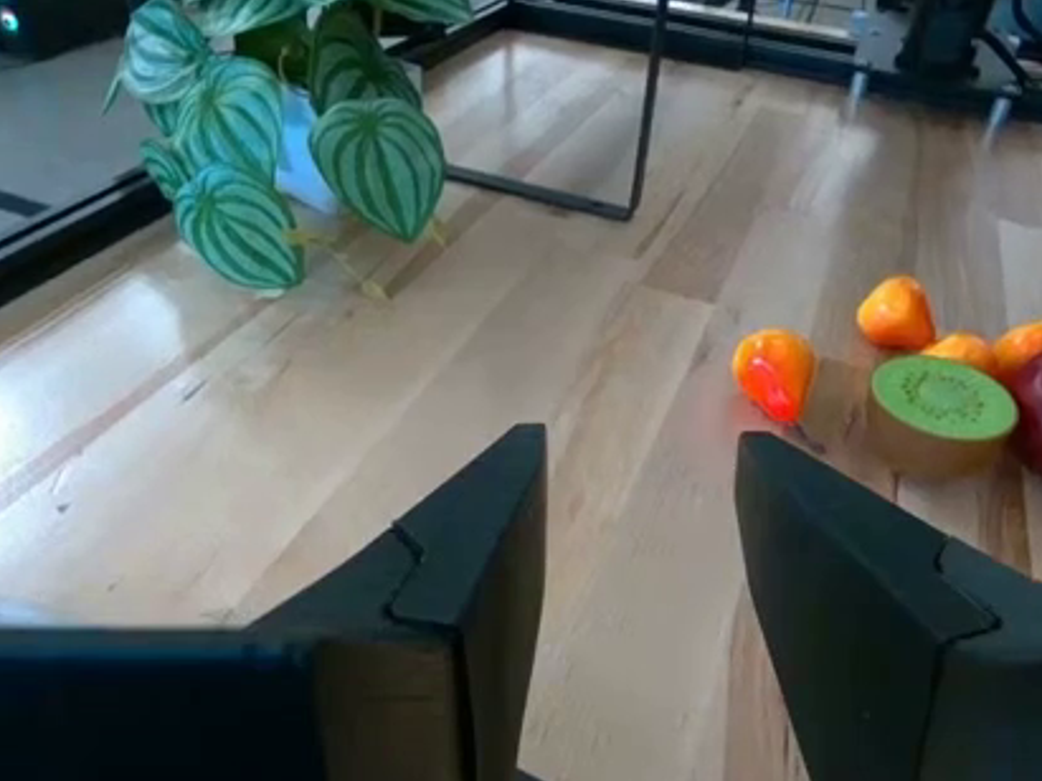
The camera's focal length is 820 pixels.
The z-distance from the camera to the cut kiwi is 287 millimeters.
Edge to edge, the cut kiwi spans 49 millimeters.
